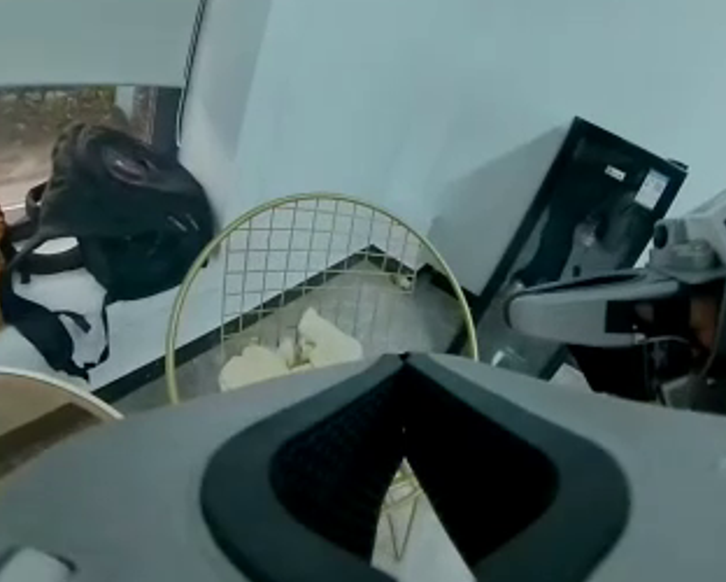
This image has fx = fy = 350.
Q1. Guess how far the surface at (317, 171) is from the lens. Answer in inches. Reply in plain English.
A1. I'd say 40.1 inches.

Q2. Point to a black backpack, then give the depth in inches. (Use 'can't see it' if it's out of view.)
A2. (131, 219), 23.1 inches

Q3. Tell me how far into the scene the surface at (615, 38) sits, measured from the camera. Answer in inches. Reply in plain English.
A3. Estimated at 35.2 inches.

